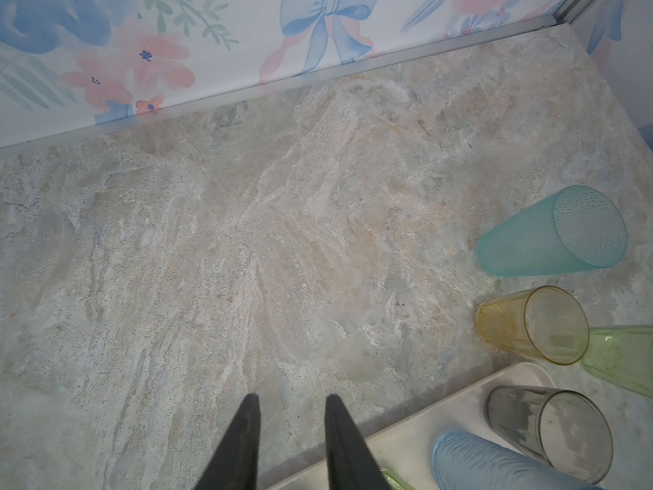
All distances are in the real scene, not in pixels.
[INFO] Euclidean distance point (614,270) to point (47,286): 0.752 m
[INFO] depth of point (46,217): 0.291 m
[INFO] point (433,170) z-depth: 0.426 m
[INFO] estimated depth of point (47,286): 0.275 m
